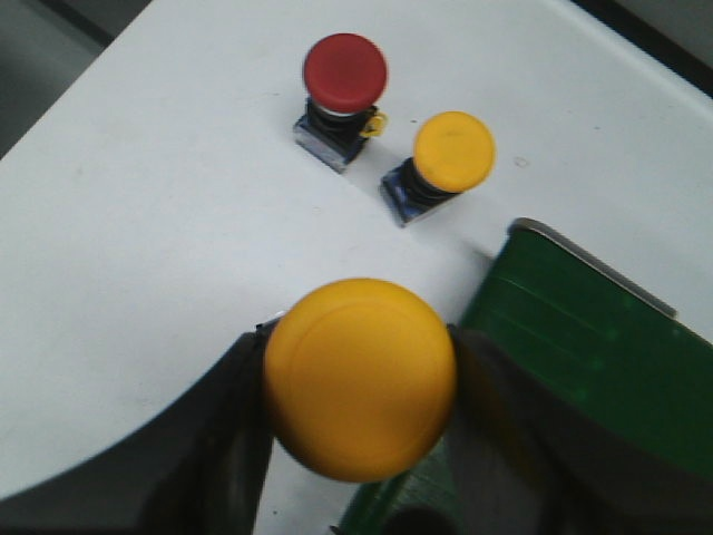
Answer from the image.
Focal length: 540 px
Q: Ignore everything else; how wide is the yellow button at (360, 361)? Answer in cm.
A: 3.8
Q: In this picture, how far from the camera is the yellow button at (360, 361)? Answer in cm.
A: 10.6
